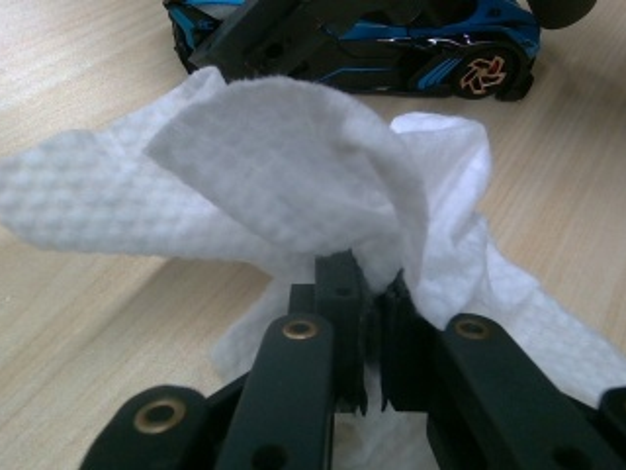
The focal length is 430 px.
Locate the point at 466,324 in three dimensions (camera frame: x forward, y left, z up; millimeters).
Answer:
(71, -26, -15)

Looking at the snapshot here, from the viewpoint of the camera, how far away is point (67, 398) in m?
0.095

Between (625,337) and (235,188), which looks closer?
(235,188)

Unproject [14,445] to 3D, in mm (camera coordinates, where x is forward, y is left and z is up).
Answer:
(89, 62, -44)

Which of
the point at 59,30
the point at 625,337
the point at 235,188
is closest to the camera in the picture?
the point at 235,188

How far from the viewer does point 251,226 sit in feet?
0.297

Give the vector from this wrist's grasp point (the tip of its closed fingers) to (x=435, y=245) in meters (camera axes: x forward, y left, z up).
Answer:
(-0.028, -0.013, 0.005)

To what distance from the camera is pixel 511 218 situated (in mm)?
134

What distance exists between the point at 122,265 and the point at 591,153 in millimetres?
164

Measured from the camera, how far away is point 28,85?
5.70 inches

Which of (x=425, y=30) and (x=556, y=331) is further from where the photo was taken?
(x=425, y=30)

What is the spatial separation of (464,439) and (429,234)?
1.50 inches

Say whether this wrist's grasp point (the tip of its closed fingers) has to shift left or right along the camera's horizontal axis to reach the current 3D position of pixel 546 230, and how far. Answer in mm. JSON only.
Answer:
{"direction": "right", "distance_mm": 63}

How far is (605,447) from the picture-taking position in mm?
46

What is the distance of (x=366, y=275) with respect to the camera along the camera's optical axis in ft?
0.288

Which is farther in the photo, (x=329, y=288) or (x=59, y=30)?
(x=59, y=30)

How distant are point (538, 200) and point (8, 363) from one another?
156mm

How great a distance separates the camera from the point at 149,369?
100 millimetres

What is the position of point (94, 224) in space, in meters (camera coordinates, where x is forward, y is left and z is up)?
(0.084, 0.043, 0.002)

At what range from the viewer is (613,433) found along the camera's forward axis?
53mm

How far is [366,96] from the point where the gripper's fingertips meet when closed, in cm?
7.5

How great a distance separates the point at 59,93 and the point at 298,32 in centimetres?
9.1

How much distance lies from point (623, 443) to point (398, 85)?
0.435 feet

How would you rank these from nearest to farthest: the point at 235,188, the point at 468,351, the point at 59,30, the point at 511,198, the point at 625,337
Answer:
1. the point at 468,351
2. the point at 235,188
3. the point at 625,337
4. the point at 511,198
5. the point at 59,30

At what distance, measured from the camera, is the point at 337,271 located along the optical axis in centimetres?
8.4

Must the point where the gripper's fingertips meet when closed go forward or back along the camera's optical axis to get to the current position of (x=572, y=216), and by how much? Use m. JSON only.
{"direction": "forward", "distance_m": 0.024}

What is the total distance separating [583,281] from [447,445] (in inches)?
3.27
